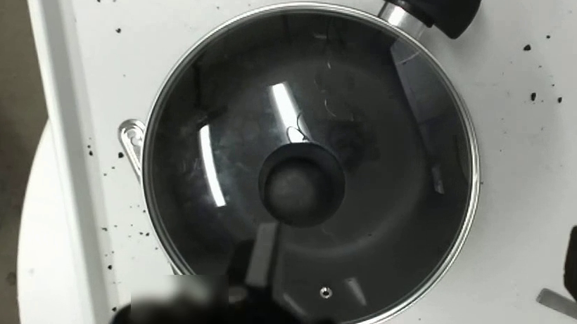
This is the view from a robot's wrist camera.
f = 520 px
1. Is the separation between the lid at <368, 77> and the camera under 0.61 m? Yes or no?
Yes
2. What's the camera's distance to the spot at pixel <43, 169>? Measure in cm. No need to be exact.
54 cm
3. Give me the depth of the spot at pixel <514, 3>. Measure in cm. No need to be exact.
44 cm
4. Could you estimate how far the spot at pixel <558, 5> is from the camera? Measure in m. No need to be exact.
0.43 m
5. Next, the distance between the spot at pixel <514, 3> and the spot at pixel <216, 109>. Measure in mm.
276 mm
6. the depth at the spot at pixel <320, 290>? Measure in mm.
475 mm
